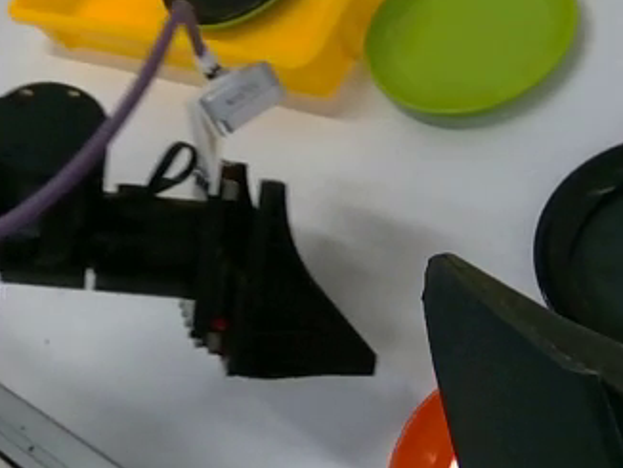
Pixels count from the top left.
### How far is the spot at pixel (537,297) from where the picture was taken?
462 mm

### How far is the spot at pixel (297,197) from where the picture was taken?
553 mm

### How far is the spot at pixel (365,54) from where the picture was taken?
569 mm

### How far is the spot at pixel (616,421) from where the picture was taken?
79 mm

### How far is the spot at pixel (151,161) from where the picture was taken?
621 mm

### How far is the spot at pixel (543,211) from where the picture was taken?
468 mm

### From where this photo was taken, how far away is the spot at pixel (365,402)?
471 mm

